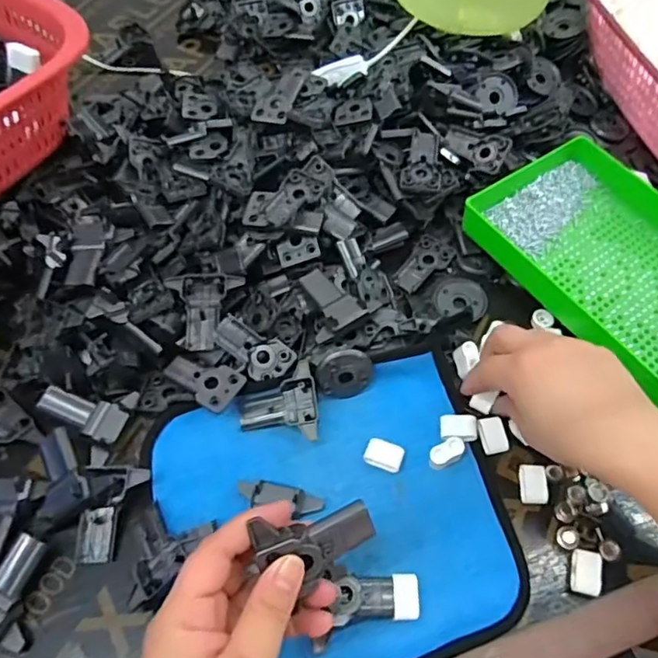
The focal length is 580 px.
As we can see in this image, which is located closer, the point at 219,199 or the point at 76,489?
the point at 76,489

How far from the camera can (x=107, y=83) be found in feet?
2.116

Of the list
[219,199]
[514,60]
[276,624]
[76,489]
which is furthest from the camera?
[514,60]

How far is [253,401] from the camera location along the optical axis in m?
0.434

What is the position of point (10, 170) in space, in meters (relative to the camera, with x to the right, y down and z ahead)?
(-0.235, -0.119, 0.456)

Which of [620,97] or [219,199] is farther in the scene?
[620,97]

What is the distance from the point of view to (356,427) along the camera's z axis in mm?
427

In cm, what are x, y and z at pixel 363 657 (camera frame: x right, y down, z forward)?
(2.2, 19.0, 34.0)

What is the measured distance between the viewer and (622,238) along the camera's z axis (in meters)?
0.478

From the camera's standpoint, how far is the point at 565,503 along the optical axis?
0.386 m

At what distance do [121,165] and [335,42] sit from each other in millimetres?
258

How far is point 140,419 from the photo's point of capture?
0.436 meters

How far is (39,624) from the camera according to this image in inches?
14.83

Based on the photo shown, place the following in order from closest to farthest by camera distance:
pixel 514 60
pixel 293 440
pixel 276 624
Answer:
pixel 276 624 < pixel 293 440 < pixel 514 60

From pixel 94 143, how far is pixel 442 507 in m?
0.398

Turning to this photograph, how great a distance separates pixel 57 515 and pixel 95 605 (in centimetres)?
6.0

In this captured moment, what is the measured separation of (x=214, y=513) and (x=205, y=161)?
11.13 inches

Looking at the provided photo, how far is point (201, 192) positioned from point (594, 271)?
32.6cm

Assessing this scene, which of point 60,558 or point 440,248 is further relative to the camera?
point 440,248

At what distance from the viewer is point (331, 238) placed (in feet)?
1.551

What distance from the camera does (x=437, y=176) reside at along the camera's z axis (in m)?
0.482

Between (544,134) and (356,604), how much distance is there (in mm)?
413

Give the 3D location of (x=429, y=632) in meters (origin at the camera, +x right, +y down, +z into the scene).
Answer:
(0.061, 0.181, 0.346)
